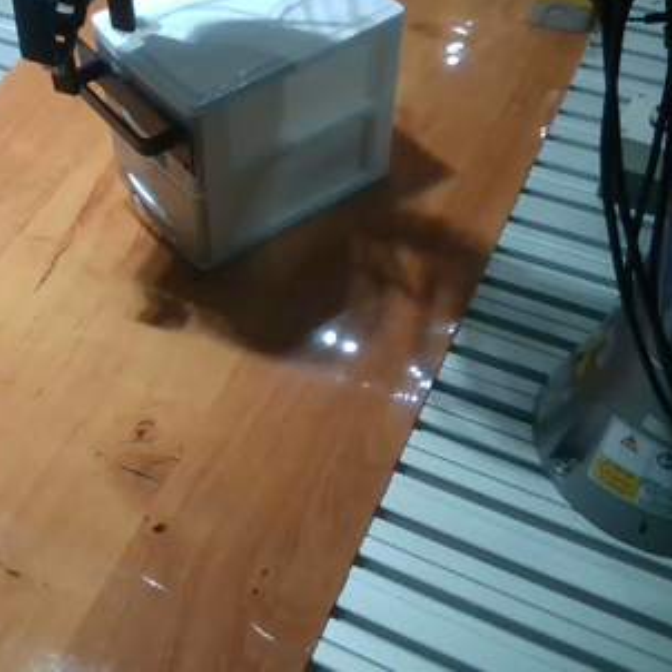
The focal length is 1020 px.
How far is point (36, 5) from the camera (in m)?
0.719
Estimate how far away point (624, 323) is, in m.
0.706
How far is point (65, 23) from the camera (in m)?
0.759
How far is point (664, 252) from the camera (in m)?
0.691
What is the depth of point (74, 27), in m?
0.758
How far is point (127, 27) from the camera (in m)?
0.854
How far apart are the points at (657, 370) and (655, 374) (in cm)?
0.4
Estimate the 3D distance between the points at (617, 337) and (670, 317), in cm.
4.6
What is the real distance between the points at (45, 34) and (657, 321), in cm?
46.6
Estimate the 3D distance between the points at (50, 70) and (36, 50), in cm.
3.1
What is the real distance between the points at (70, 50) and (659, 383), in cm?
48.0
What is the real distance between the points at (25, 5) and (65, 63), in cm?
6.5
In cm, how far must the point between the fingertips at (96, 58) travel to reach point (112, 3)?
5.0
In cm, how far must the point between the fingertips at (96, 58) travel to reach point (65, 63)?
5.9
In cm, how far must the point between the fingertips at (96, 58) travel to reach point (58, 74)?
6.1
